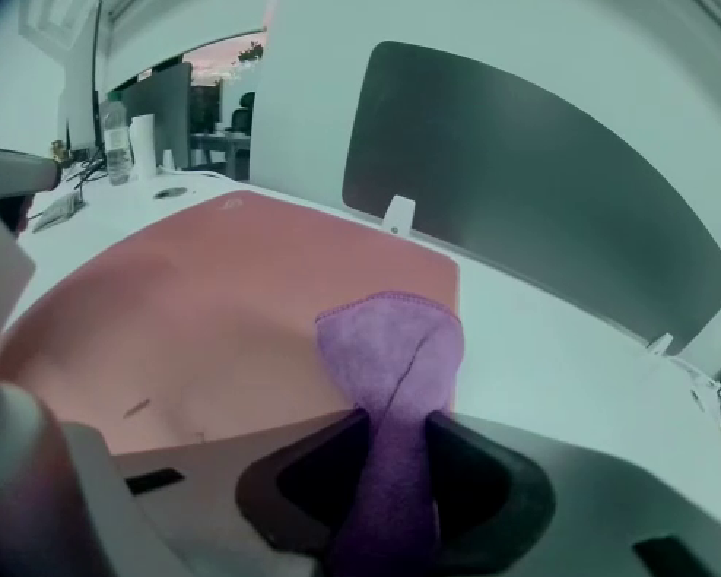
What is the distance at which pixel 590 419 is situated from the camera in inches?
4.41

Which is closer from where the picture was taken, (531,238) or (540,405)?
(540,405)

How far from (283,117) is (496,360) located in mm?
761

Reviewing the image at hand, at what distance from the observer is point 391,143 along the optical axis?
0.259 metres

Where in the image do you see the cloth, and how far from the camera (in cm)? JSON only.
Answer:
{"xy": [394, 355], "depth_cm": 10.7}

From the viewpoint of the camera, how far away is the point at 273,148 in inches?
24.19

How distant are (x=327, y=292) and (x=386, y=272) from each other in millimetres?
72

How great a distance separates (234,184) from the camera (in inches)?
15.82

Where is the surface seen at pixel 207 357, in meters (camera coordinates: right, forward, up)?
(-0.101, 0.132, -0.043)

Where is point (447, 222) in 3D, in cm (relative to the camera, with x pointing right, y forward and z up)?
(11.8, 28.5, 9.3)

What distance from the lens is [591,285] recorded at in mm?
229

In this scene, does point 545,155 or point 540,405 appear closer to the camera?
point 540,405

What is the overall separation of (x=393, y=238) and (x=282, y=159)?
0.535 metres

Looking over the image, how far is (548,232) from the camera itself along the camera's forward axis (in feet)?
0.752

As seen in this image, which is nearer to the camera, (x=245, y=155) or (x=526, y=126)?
(x=526, y=126)

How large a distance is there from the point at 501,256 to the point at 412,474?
0.300m

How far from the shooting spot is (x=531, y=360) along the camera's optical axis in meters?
0.165

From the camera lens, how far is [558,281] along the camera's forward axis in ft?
0.832
